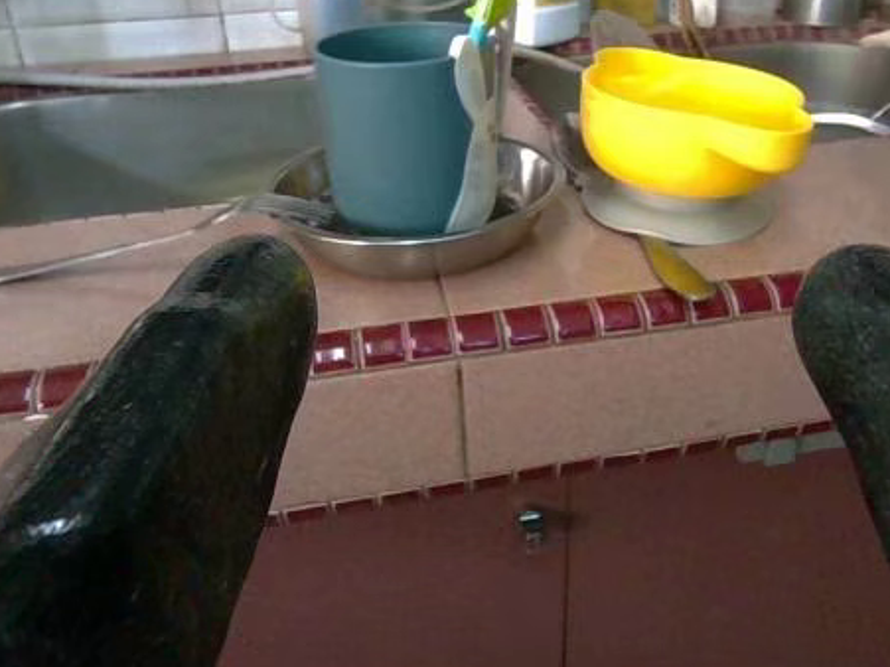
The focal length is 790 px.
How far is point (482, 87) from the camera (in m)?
0.34
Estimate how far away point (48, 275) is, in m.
0.37
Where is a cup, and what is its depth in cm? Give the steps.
Location: (397, 127)
Endpoints: (325, 132), (470, 126)
Apparent size = √((470 - 325)² + (132 - 126)²) = 145 px
Physical size ≈ 6.3 cm
Distance from the camera = focal length × physical size / apparent size = 790 × 6.3 / 145 = 34.3 cm
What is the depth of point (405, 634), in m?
0.46
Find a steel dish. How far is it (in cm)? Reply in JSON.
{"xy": [531, 178], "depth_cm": 39.9}
